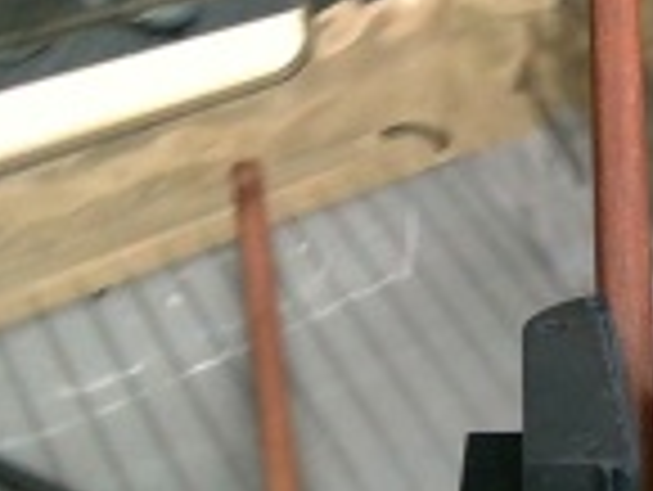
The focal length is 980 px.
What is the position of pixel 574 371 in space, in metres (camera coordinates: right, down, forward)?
(0.023, 0.012, 0.089)

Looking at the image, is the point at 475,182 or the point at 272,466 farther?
the point at 475,182

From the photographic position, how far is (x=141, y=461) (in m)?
0.21

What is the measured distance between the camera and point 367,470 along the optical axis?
0.685 feet

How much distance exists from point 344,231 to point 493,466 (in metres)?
0.17

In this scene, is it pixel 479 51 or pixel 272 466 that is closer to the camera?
pixel 272 466

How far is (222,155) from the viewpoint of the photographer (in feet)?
0.82

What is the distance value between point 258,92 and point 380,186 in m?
0.04

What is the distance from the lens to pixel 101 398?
0.22m

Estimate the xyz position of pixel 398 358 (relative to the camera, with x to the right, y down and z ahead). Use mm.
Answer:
(17, 26, 226)

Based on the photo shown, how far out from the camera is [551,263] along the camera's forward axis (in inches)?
9.46

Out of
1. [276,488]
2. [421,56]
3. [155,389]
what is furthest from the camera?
[421,56]

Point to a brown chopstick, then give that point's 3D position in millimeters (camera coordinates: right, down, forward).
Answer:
[623,119], at (34, -15, 109)

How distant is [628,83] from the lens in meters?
0.11

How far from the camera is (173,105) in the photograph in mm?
238

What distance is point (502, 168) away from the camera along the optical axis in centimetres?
26.0

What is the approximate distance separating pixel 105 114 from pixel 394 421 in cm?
9.9

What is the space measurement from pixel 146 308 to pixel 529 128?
0.10 metres
